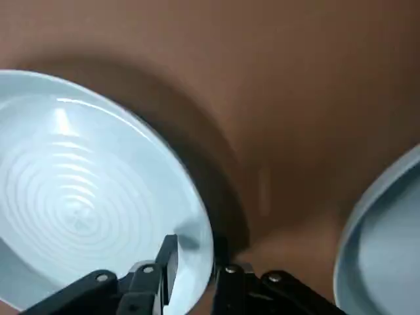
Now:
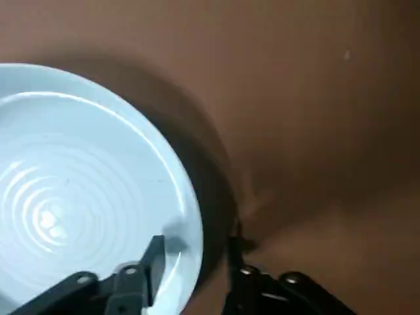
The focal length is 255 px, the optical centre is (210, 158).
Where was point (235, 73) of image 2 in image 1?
out of view
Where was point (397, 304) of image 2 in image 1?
out of view
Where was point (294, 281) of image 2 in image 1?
on the gripper
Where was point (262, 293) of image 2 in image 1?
on the gripper
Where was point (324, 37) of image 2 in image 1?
out of view
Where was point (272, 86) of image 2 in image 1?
out of view
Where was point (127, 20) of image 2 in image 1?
out of view
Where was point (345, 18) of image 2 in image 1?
out of view
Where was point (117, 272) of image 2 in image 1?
on the gripper
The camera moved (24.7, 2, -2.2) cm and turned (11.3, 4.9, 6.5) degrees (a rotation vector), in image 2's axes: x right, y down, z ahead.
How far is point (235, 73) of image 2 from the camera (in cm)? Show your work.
Match in image 1: out of view, so can't triangulate
Depth by eye: about 13.8 cm
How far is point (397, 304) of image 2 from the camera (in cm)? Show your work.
Match in image 1: out of view, so can't triangulate
Depth by eye: about 16.4 cm
